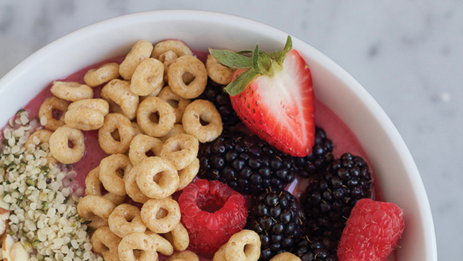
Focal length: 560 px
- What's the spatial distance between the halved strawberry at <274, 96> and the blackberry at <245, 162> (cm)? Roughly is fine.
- ~2 cm
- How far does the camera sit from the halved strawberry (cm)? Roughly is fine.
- I'd estimate 16 cm.
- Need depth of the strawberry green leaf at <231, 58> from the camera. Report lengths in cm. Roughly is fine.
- It's 16 cm away.
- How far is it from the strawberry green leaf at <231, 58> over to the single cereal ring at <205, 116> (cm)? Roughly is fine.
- About 2 cm apart.
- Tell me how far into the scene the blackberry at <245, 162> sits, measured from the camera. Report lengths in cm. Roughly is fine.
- Depth: 16 cm.
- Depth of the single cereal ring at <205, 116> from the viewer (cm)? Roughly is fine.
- That's 17 cm.
